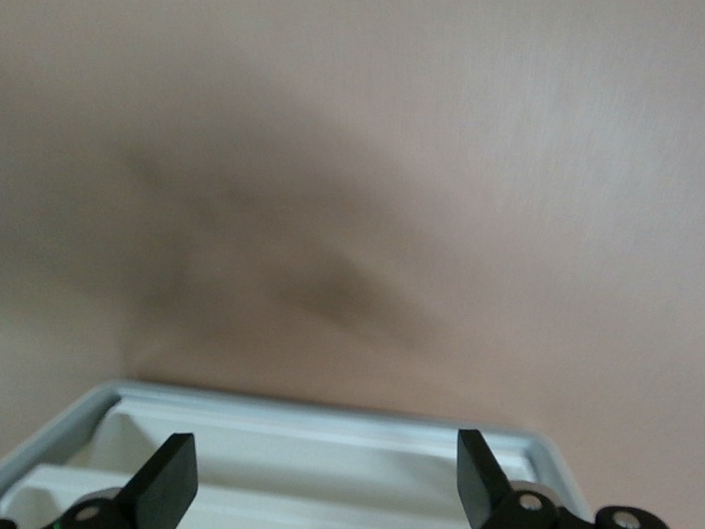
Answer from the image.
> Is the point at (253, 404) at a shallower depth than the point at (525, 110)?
No
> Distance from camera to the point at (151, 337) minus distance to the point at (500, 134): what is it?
6.0 cm
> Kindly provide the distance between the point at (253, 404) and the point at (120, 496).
16.1 cm
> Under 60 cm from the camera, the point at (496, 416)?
Yes
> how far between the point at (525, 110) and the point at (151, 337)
25.7 cm
